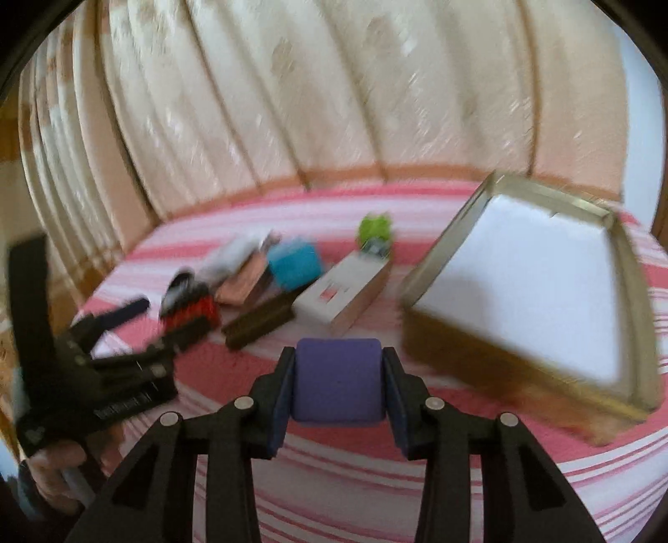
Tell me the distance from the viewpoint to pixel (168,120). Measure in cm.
Pixel (168,120) sits about 39 centimetres away.

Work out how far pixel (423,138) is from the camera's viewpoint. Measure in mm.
I'd say 346 millimetres.

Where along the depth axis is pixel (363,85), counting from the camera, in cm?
I'd estimate 31 centimetres.

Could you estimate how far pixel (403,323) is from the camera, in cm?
Approximately 15 centimetres.

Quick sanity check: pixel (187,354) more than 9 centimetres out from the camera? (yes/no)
Yes.

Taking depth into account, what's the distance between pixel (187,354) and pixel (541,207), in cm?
That's roughly 46 centimetres.

